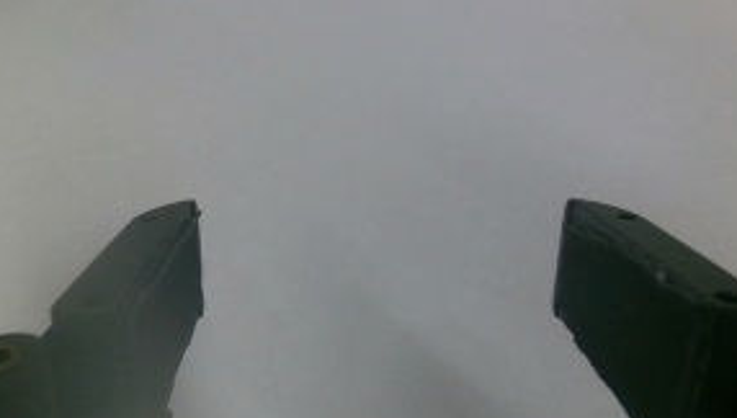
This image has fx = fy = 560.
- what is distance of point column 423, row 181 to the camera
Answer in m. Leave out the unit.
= 0.185
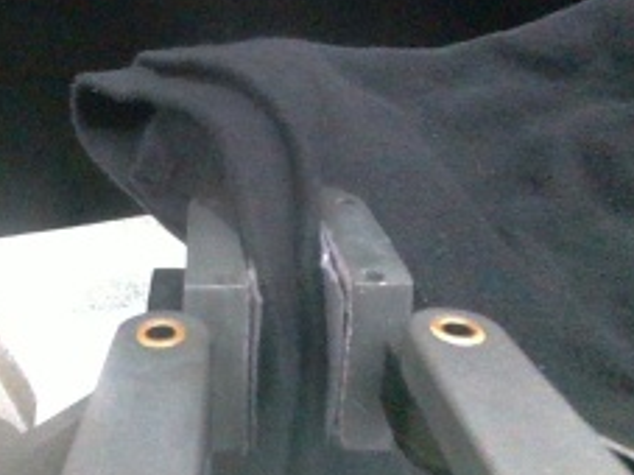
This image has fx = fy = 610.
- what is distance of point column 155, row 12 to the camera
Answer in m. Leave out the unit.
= 0.967
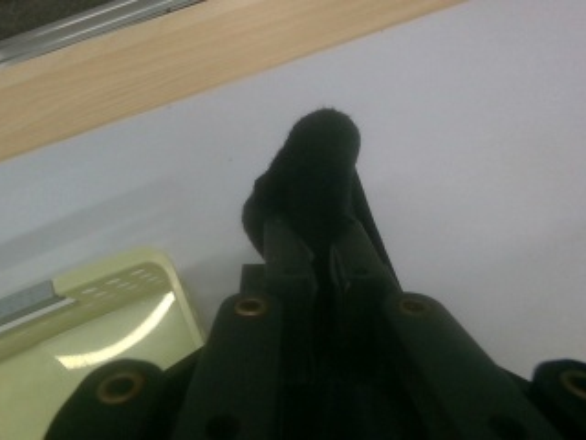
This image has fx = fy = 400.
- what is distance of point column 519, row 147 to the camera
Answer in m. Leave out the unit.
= 0.348
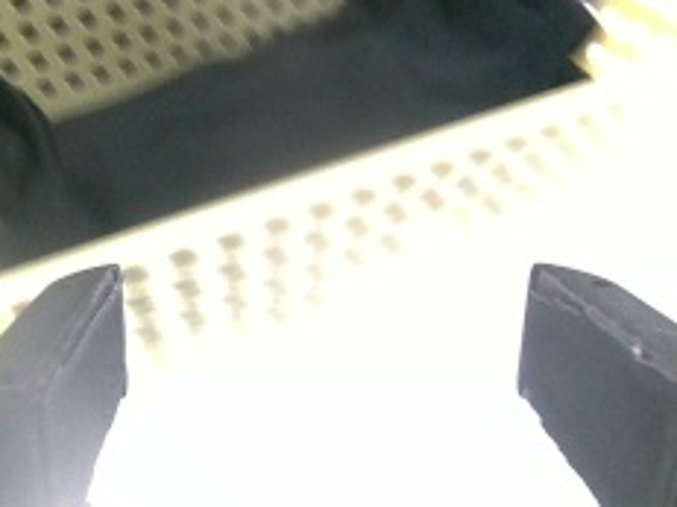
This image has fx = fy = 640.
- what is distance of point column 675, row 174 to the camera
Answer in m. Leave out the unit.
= 0.331
